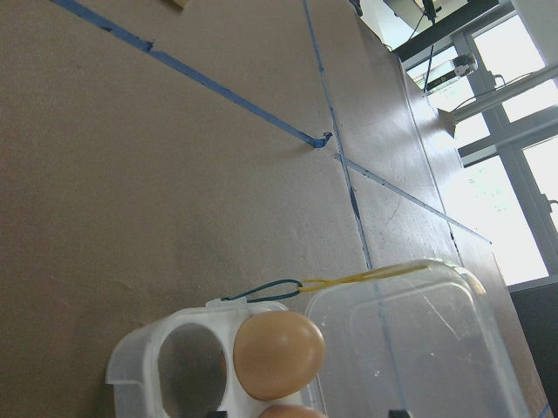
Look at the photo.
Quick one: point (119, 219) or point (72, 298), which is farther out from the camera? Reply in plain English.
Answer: Point (119, 219) is further.
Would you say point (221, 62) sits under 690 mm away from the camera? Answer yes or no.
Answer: yes
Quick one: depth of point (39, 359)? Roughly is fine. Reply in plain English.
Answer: That's 161 mm.
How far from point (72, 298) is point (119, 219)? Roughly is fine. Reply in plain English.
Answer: Close to 49 mm.
